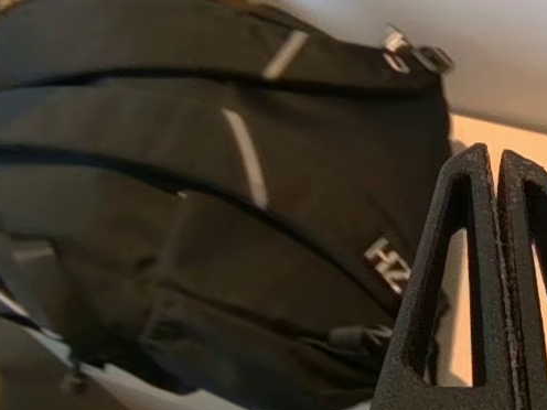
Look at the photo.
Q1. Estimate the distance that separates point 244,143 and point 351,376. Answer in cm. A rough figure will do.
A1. ~18 cm

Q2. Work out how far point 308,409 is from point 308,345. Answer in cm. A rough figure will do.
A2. ~5 cm

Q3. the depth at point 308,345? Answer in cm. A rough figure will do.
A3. ~51 cm

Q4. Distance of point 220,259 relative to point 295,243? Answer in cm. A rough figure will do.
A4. ~5 cm

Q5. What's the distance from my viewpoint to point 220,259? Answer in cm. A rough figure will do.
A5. ~52 cm

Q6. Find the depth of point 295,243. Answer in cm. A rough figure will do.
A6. ~52 cm

